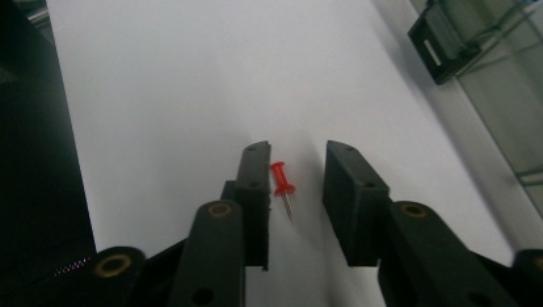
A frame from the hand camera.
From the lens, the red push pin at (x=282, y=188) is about 11cm away.
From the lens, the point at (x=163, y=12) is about 14cm away.
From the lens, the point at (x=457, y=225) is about 11cm away.
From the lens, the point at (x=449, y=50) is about 10cm away.
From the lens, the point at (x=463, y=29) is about 10cm away.
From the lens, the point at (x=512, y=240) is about 11cm away.
